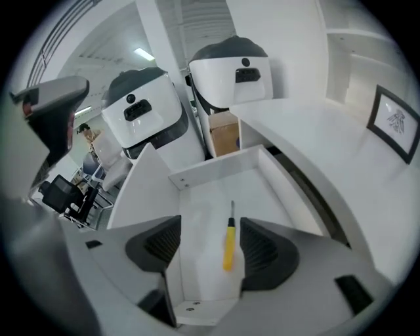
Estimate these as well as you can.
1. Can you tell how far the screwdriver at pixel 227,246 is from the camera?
18.3 cm.
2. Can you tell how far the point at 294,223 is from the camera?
17.5 cm.
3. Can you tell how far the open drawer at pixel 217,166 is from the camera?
28.5 cm.
